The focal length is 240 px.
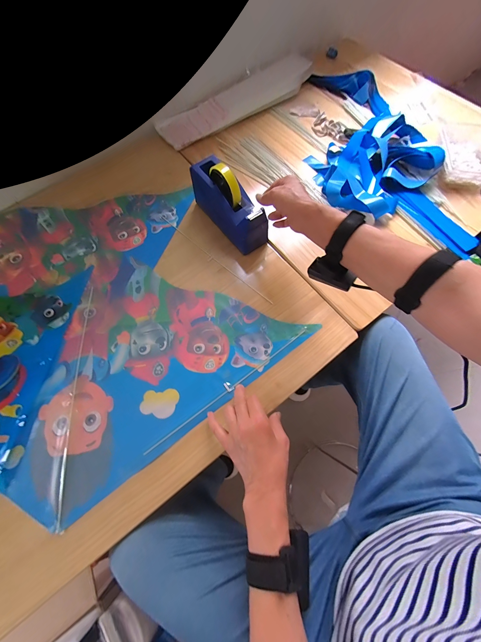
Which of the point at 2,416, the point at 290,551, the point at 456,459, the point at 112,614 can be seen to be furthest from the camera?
the point at 112,614

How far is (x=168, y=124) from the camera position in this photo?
677 mm

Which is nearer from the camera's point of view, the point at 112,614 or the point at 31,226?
the point at 112,614

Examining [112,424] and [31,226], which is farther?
[31,226]

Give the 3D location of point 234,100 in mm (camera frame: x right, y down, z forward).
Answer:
(-18, -647, 702)

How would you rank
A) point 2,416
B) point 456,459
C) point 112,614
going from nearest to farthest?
point 456,459, point 2,416, point 112,614

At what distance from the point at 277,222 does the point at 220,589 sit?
1.913ft

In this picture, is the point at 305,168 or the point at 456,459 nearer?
the point at 456,459

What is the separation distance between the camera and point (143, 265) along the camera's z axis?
20.98 inches

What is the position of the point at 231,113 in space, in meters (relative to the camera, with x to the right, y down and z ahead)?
(-0.026, -0.603, 0.694)

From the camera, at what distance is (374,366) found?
1.505 feet

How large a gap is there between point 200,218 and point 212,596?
26.32 inches

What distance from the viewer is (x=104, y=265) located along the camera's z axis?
53.4cm

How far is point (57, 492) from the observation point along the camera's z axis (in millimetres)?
384

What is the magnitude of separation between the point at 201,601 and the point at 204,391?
0.886 ft

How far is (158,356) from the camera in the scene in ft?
1.515

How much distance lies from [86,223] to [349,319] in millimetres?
640

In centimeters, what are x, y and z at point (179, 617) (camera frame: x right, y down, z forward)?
(-8.0, 39.1, 31.5)

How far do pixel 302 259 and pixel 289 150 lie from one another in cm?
35.7

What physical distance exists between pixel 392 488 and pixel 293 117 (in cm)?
91.4

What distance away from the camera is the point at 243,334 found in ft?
1.553

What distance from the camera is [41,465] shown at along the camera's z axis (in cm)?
40.4

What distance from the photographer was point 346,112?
0.691 m
